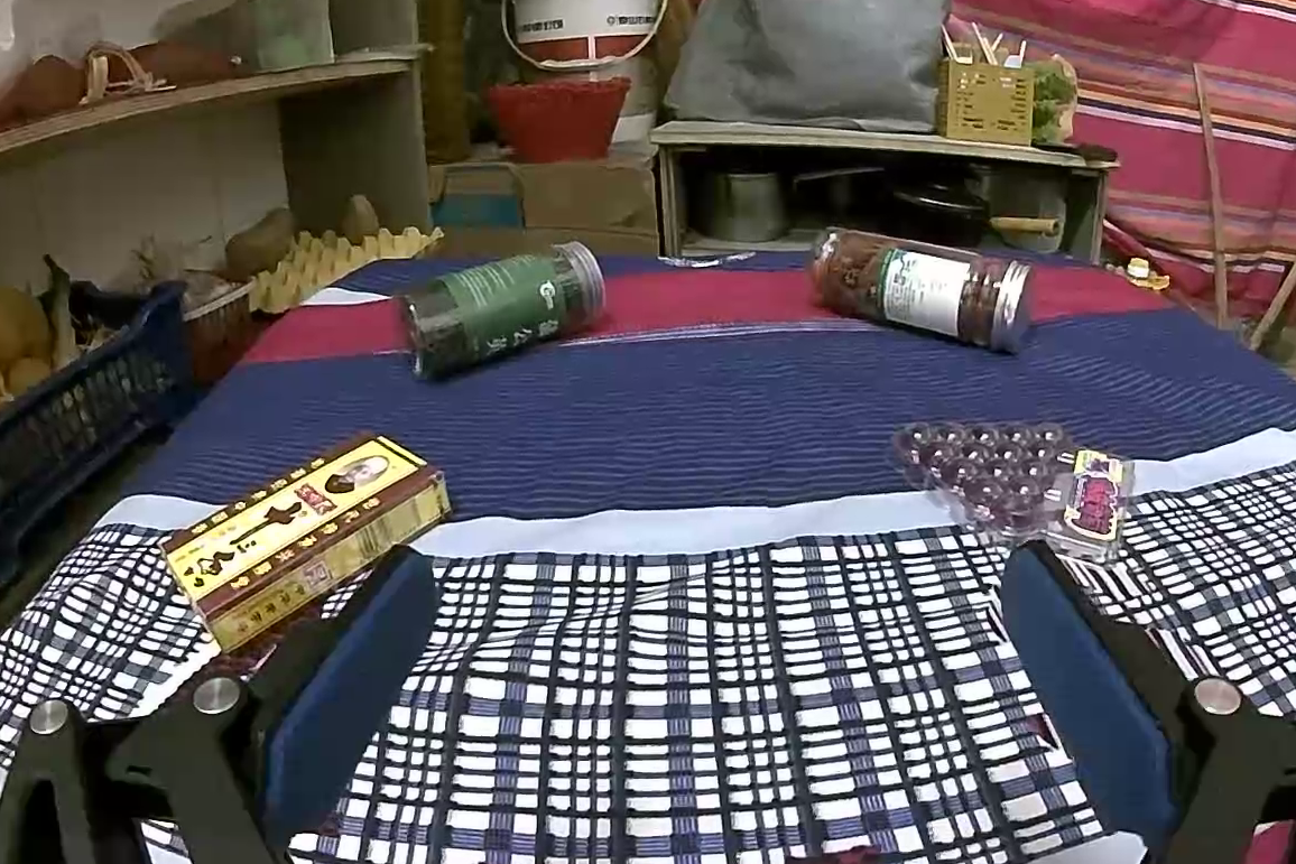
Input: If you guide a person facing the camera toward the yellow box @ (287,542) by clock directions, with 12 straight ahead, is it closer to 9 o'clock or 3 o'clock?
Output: 3 o'clock
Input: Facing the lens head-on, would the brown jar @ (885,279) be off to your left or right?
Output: Left
